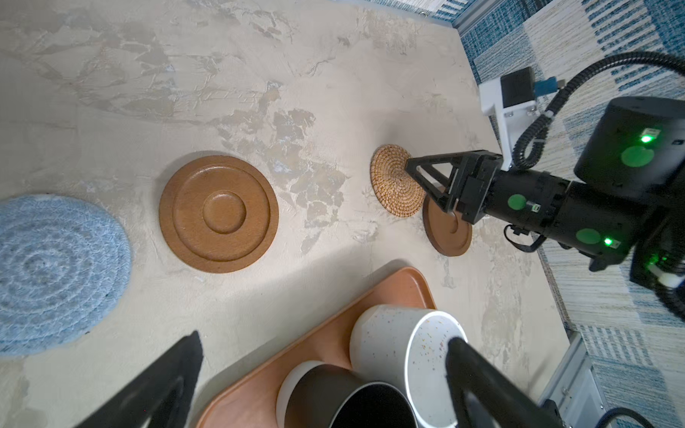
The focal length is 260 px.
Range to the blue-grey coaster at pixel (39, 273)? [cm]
Approximately 17 centimeters.

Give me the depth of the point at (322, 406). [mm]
Approximately 182 millimeters.

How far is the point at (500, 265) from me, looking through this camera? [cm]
Approximately 51 centimeters.

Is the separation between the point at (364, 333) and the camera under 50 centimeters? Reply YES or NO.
YES.

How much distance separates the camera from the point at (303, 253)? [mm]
Approximately 289 millimeters.

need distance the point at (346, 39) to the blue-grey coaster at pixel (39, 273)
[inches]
Approximately 17 inches.

